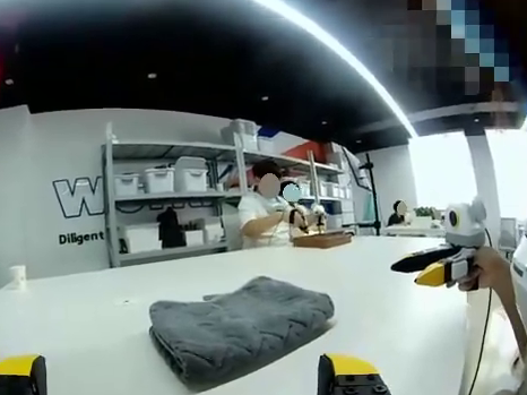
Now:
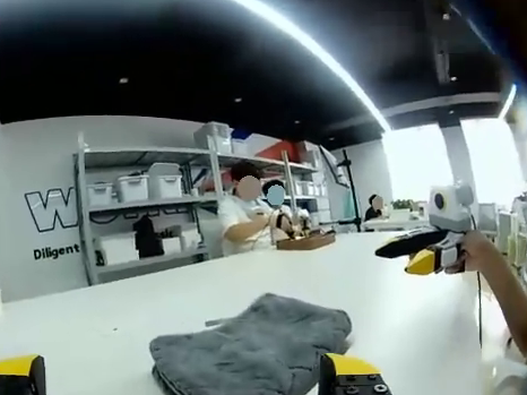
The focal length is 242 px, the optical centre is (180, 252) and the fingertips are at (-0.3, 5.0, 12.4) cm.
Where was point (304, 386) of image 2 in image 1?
[275, 352]
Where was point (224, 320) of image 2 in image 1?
[219, 295]
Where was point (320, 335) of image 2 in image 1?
[299, 312]
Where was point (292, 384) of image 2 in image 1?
[261, 345]
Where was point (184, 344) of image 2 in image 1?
[178, 309]
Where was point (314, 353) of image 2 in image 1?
[288, 325]
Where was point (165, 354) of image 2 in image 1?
[160, 315]
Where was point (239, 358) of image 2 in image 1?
[220, 321]
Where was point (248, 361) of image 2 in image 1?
[227, 324]
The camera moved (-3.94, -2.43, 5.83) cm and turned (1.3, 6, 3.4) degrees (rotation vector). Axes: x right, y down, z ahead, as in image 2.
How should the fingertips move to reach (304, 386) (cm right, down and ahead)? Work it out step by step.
Match in image 1: (275, 352)
Lens distortion: too large to triangulate
Estimated depth ≈ 20.2 cm
Right of the camera ≈ 13.2 cm
Down from the camera ≈ 14.1 cm
Offset = (right, down, depth) - fingertips = (13.2, 14.1, 20.2) - (-0.3, 5.0, 12.4) = (13.5, 9.1, 7.8) cm
Between the fingers? no
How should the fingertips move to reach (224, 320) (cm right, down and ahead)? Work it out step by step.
Match in image 1: (219, 295)
Lens distortion: small
With the camera's turn undone = (219, 295) rotated by (-1.3, -6, -3.4) degrees = (196, 299)
Disparity in x = 196 - 224 = -28 px
Pixels from centre = 196 - 180 = 16 px
Depth = (focal length * move right - pixels from centre * move ahead) / disparity = (242 * (-3.94) - 16 * 5.83) / (-28) = (-953.48 - 93.28) / (-28) = -1046.76 / (-28) = 37.4 cm
Right of the camera ≈ 7.1 cm
Down from the camera ≈ 11.0 cm
Offset = (right, down, depth) - fingertips = (7.1, 11.0, 37.4) - (-0.3, 5.0, 12.4) = (7.4, 6.0, 25.0) cm
Between the fingers? no
